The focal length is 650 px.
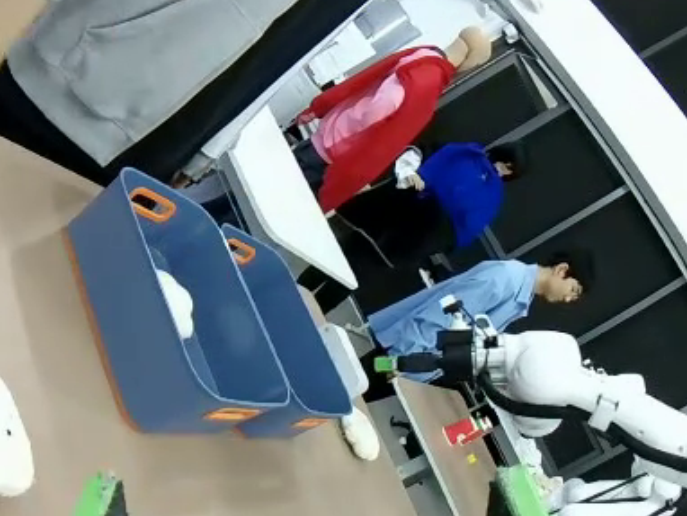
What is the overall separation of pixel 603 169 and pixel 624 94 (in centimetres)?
50.9

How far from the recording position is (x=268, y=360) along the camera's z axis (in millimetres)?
746

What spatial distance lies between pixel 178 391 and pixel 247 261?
1.383 feet

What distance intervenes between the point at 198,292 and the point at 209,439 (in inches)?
7.74

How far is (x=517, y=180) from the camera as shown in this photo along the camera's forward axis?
419.1cm

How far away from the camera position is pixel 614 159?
386.6cm

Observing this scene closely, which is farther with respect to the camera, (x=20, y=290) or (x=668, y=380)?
(x=668, y=380)

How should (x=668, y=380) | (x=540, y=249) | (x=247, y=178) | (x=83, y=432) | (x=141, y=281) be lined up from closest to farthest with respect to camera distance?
(x=83, y=432), (x=141, y=281), (x=247, y=178), (x=668, y=380), (x=540, y=249)

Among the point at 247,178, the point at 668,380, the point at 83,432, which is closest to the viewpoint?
the point at 83,432

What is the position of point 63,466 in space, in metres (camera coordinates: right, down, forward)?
(-0.226, 0.166, 0.476)

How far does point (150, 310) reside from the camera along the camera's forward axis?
0.589m

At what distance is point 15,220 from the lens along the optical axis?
59.6cm

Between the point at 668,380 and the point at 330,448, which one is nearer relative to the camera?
the point at 330,448

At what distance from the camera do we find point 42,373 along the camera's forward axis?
51.4 centimetres

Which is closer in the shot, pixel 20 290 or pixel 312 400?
pixel 20 290

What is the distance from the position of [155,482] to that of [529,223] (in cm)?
382.5

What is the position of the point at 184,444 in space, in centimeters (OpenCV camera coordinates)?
(-16.5, 19.3, 64.4)

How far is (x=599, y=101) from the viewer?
3.852 metres

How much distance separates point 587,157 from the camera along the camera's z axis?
157.54 inches

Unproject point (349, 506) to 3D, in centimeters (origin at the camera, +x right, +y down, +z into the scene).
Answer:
(1.2, 36.6, 91.7)

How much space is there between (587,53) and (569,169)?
79.4 centimetres

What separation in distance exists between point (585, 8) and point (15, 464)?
14.755ft

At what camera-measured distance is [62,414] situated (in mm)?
508
